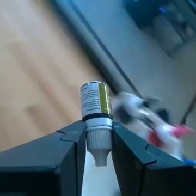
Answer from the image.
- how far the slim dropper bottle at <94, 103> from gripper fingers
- Estimated at 1.7 centimetres.
